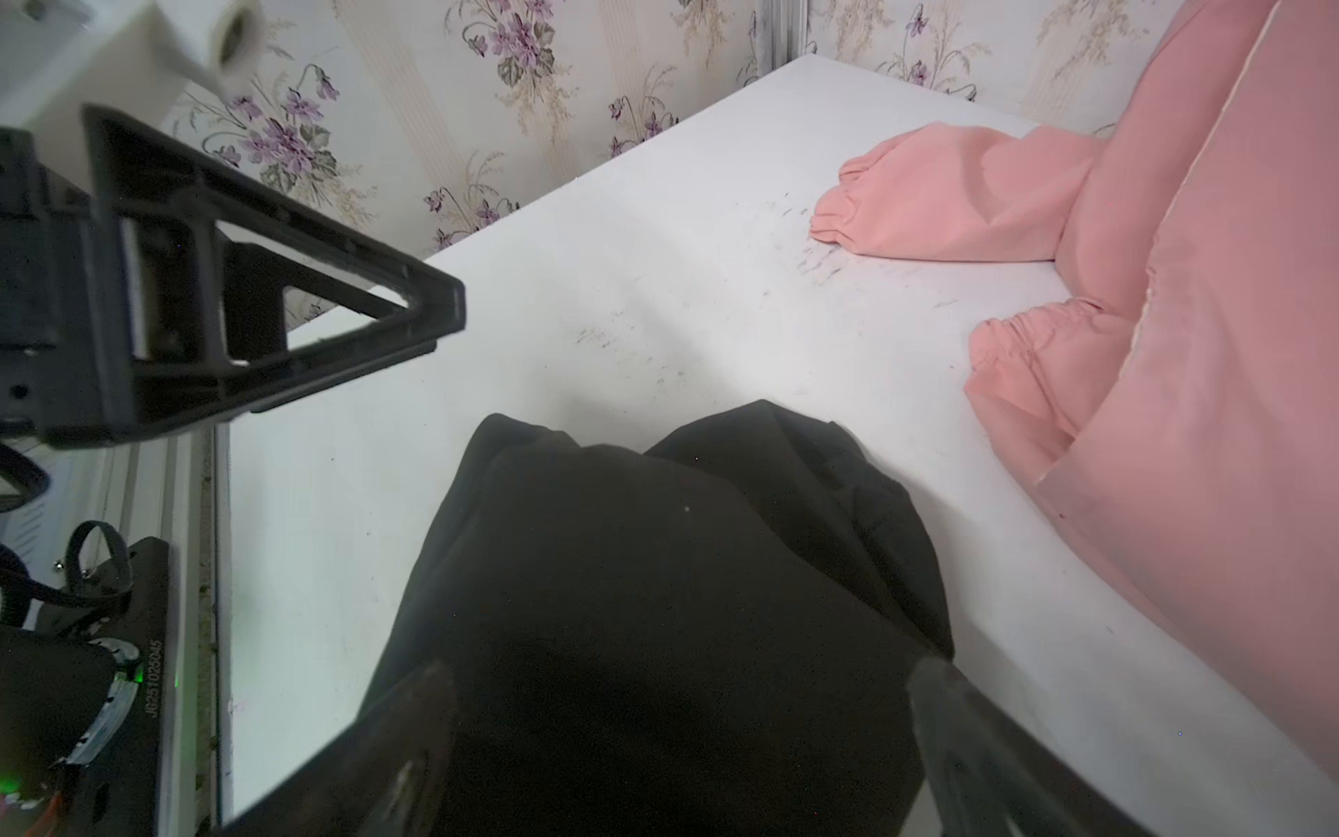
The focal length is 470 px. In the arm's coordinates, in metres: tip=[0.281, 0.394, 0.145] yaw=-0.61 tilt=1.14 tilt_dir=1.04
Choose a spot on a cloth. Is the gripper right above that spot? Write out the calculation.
Cloth: pixel (950, 193)
Where the gripper would land: (730, 747)
Error right in the picture ≈ 0.175 m
Error up in the picture ≈ 0.283 m
Picture right, in the arm's axes = (cos(yaw), sin(yaw)) = (cos(-0.61), sin(-0.61)) = (0.820, -0.573)
Picture up, in the arm's axes = (-sin(yaw), cos(yaw)) = (0.573, 0.820)
Move = error right * picture right + error up * picture up = 0.175 * (0.820, -0.573) + 0.283 * (0.573, 0.820) = (0.306, 0.132) m
Goal = tip + move = (0.281, 0.394) + (0.306, 0.132) = (0.587, 0.526) m
Length of the move = sqrt(0.306^2 + 0.132^2) = 0.333 m
Lined up (within 0.02 m)? 0.333 >= 0.02, so no
